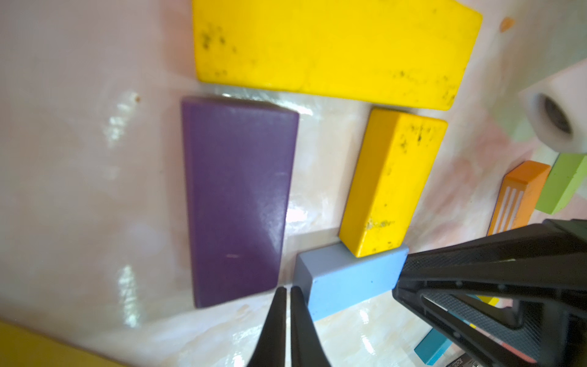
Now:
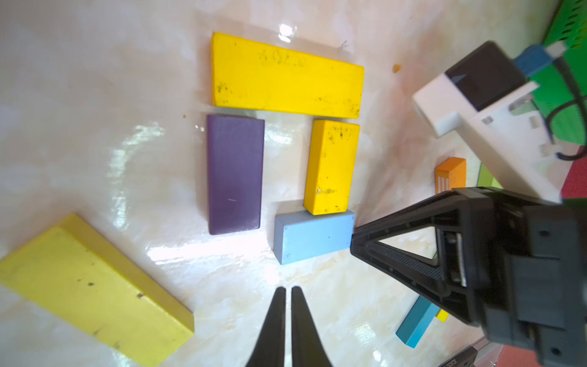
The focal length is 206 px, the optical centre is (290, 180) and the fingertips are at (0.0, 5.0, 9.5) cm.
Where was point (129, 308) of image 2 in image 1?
out of view
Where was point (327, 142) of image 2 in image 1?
[397, 151]
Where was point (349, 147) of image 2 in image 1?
[425, 158]
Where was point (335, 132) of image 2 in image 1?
[412, 134]
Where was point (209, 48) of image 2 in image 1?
out of view
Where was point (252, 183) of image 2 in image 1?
[269, 227]
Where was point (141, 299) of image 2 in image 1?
out of view
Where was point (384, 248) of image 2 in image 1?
[444, 297]
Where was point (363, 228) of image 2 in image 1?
[414, 265]
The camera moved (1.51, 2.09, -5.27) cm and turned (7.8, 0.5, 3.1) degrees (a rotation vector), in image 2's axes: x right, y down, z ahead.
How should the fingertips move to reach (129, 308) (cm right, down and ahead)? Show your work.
Match in image 1: out of view, so can't triangulate
Estimated depth ≈ 10.7 cm
Right of the camera ≈ -8.4 cm
Down from the camera ≈ 6.3 cm
From the fingertips = (right, down, depth) − fingertips = (-8.4, 6.3, 10.7) − (0.0, 5.0, 9.5) = (-8.4, 1.3, 1.2) cm
If I closed now, would that point be between the fingertips? no
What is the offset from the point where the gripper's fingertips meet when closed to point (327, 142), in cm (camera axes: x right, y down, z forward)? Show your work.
Match in image 1: (397, 151)
Lens distortion: small
Corrected for the turn = (397, 151) rotated by (-7.8, -0.5, -3.1) degrees = (393, 174)
Shift in x = 393 − 327 = 66 px
Pixels from centre = 393 − 290 = 103 px
Depth = (focal length × move right − pixels from centre × move ahead) ÷ shift = (206 × 1.51 − 103 × (-5.27)) ÷ 66 = (311.06 − (-542.81)) ÷ 66 = 853.87 ÷ 66 = 12.9 cm
Right of the camera ≈ 2.3 cm
Down from the camera ≈ -2.2 cm
From the fingertips = (right, down, depth) − fingertips = (2.3, -2.2, 12.9) − (0.0, 5.0, 9.5) = (2.3, -7.2, 3.4) cm
If I closed now, would that point be between the fingertips? no
